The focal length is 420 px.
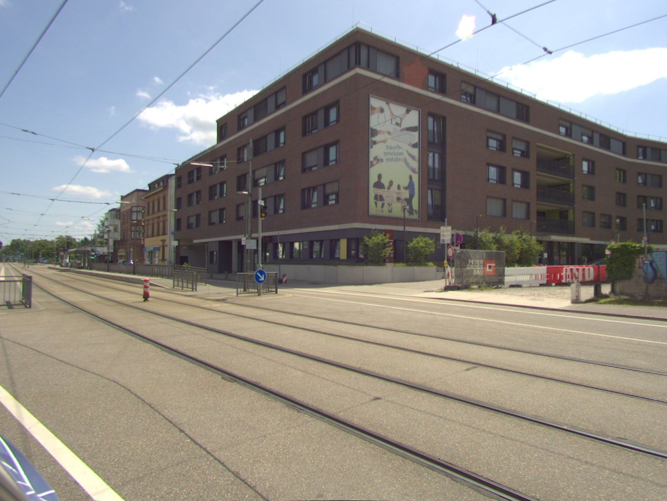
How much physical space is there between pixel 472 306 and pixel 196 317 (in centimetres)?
907

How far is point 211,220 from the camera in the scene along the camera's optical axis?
4939 cm

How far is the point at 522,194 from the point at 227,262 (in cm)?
3214

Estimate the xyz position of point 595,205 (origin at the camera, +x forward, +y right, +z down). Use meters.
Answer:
(47.01, 29.97, -5.00)

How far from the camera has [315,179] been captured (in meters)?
32.4

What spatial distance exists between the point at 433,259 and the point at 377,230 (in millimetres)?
6892

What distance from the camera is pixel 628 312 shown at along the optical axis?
12.4 metres

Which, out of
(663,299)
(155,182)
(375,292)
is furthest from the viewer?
(155,182)

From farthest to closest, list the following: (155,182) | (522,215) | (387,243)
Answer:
1. (155,182)
2. (522,215)
3. (387,243)

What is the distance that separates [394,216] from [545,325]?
848 inches

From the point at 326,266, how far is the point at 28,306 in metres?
18.5

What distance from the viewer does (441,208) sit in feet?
110

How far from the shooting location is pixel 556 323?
9.94 m

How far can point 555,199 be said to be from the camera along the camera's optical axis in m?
42.4

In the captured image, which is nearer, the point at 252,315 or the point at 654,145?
the point at 252,315

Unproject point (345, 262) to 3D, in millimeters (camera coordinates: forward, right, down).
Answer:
(29275, 887, 819)

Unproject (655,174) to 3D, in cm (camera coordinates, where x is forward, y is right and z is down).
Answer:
(5412, 4261, -972)

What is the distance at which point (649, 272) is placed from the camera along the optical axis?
14.9 metres

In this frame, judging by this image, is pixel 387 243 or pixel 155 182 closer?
pixel 387 243

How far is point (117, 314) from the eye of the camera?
11.8 meters

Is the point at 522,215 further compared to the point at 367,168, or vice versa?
the point at 522,215

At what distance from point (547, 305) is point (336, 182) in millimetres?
19185

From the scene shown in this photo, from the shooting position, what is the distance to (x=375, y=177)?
1169 inches
